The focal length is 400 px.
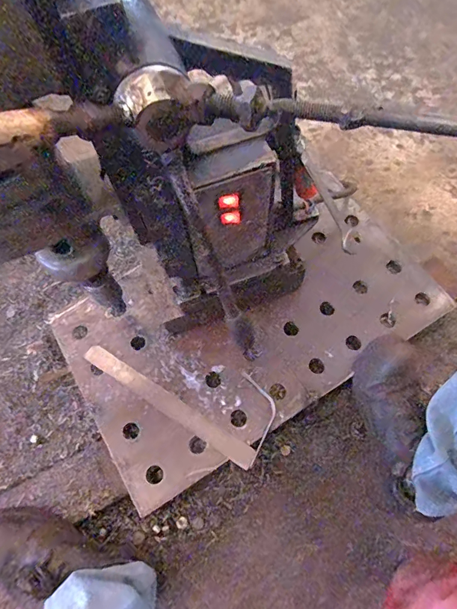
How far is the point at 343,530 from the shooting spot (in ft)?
2.122

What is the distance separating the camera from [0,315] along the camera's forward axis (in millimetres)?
819

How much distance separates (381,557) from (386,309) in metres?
0.399

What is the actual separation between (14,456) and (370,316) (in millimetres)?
672

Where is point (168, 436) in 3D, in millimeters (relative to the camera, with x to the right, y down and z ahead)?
(-93, 204, 618)

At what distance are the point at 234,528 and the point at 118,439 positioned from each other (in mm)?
238

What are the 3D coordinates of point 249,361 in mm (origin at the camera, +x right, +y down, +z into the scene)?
(35, 93, 648)

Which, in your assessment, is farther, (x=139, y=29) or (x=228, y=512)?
(x=228, y=512)

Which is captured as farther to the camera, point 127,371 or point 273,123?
point 127,371

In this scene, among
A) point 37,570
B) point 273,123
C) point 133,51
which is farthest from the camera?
point 37,570

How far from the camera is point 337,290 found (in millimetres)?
713

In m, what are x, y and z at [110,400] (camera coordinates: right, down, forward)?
(-0.190, 0.155, 0.644)

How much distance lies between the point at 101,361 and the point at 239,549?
0.373 meters

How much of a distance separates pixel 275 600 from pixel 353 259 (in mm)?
574

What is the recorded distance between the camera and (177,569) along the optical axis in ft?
2.053

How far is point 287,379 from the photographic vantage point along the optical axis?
642 mm

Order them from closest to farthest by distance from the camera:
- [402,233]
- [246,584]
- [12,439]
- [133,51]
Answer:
[133,51]
[246,584]
[12,439]
[402,233]

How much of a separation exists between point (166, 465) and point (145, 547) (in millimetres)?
152

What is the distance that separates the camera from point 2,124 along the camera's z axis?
22.7 cm

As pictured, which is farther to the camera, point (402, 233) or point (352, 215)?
point (402, 233)

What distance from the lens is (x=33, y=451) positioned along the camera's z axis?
2.303ft

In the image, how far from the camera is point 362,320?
0.694 m

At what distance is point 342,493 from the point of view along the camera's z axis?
26.32 inches
